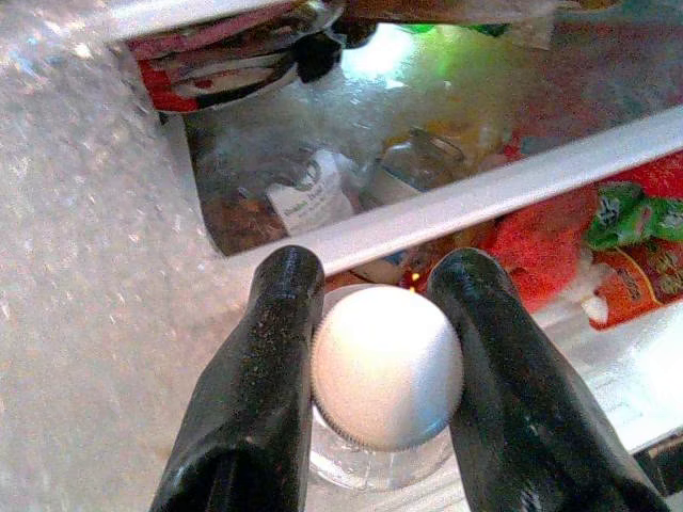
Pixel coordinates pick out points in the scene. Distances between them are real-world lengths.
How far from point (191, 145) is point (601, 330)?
0.421 metres

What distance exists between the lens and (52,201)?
0.121 metres

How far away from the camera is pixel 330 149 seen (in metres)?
0.413

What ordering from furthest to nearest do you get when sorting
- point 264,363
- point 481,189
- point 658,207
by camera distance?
1. point 658,207
2. point 481,189
3. point 264,363

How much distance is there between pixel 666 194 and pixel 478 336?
1.354 feet

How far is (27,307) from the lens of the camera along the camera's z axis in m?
0.117

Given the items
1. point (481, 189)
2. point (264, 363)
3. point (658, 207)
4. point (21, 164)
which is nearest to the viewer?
point (264, 363)

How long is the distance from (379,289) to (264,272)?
0.96 inches

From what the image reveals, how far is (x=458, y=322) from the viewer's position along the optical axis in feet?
0.268

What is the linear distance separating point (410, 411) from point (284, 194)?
1.012 ft

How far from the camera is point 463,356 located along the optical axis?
0.078m

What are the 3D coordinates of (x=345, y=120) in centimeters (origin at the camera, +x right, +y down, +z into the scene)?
(0.0, -13.3, 42.5)

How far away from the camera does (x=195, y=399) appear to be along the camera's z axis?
64 mm

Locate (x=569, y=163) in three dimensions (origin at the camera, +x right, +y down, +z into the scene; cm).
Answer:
(16.0, -6.6, 30.9)

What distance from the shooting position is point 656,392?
675 mm

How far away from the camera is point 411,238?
0.926 feet

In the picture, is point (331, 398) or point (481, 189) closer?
point (331, 398)

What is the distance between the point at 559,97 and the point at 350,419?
17.78 inches

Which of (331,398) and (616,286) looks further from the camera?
(616,286)

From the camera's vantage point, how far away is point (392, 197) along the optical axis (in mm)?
412

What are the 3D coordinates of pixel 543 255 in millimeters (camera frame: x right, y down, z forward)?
(180, -1, 395)

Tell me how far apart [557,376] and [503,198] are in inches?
9.82

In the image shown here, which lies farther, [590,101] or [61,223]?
[590,101]
